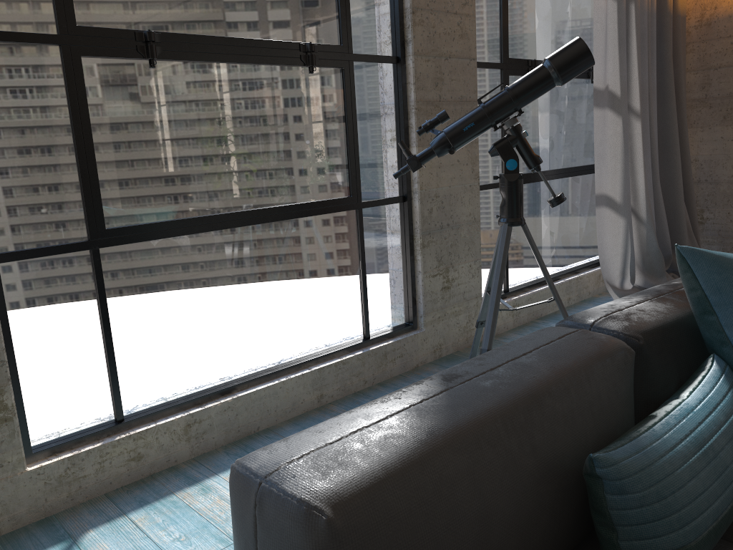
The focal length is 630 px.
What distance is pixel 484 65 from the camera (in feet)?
10.7

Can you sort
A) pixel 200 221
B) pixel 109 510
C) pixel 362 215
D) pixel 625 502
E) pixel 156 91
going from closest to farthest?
pixel 625 502, pixel 109 510, pixel 156 91, pixel 200 221, pixel 362 215

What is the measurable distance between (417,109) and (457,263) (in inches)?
31.1

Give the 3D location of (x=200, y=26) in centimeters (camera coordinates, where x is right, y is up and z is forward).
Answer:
(-58, 87, 221)

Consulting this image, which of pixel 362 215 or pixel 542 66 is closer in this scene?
pixel 542 66

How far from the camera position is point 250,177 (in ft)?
7.92

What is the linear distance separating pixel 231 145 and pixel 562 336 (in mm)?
1541

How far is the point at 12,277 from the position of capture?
1.90 metres

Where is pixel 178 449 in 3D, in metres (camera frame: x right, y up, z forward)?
(-0.67, -0.62, 2.26)

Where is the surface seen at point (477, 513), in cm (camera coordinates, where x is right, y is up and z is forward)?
(15, -32, 85)

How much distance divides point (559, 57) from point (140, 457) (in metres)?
2.02

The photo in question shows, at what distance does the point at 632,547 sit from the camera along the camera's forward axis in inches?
37.0

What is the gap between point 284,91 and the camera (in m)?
2.47

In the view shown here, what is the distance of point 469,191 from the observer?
3.20 metres

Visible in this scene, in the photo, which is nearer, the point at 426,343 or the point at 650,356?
the point at 650,356

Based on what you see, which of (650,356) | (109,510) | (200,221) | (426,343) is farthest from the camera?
(426,343)

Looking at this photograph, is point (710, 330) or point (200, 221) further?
point (200, 221)

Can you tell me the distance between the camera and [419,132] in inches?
97.9

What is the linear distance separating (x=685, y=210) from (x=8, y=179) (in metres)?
4.02

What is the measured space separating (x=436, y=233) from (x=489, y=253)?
0.55 m

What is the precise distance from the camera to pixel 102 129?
6.65 ft

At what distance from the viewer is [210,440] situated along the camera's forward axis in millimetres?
2337

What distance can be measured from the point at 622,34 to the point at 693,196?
1.29 m
